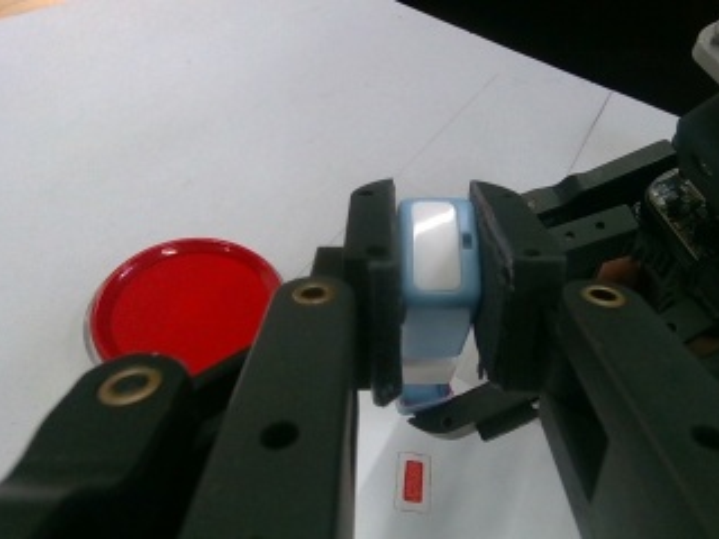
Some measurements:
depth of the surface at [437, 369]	116 mm
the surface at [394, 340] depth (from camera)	88 mm
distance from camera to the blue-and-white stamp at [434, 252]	98 mm
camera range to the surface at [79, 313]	217 mm
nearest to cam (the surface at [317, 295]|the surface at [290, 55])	The surface at [317, 295]
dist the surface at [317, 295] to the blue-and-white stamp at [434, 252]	29 mm
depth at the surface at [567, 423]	75 mm
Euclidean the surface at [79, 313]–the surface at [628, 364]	219 mm
